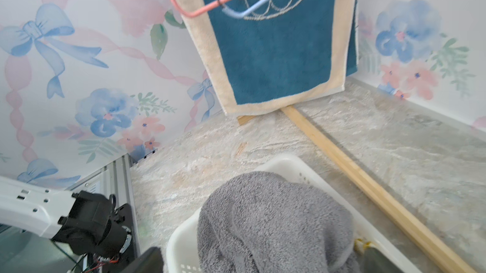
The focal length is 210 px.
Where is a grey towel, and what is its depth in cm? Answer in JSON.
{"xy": [275, 231], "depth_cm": 23.8}
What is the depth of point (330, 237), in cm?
23.3
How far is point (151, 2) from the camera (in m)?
0.538
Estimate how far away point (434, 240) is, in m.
0.310
